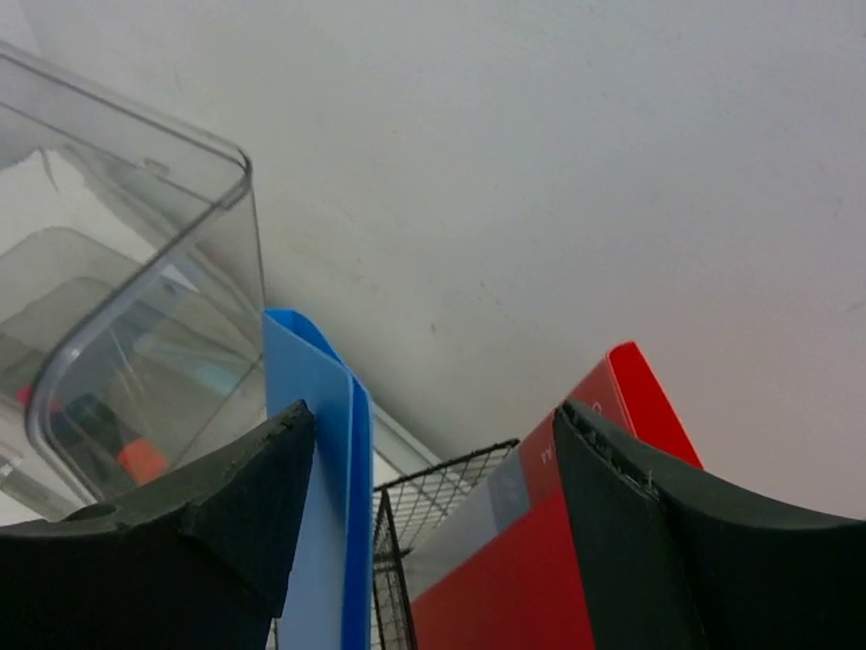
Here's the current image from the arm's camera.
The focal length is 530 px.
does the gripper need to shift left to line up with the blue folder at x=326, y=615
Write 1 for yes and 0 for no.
1
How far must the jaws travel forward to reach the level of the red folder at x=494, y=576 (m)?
0.011
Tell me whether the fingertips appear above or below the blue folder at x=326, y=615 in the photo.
above
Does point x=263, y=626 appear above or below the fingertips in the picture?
below
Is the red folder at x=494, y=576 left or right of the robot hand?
right
